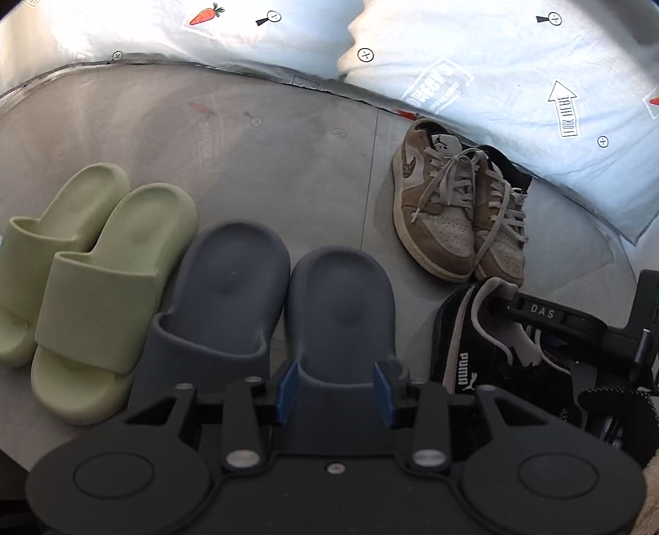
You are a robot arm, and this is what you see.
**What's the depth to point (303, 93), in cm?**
50.9

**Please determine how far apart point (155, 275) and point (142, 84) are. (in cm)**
45.6

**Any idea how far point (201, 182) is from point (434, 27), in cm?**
44.5

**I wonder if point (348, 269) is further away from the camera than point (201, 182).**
no

